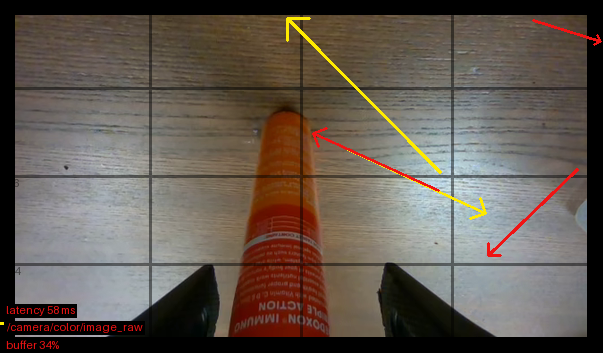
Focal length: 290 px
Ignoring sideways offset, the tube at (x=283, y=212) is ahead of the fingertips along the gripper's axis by 0.009 m.
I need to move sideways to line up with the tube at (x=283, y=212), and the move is 0.005 m to the left.
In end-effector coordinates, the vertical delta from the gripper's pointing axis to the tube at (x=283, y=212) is 0.020 m up.
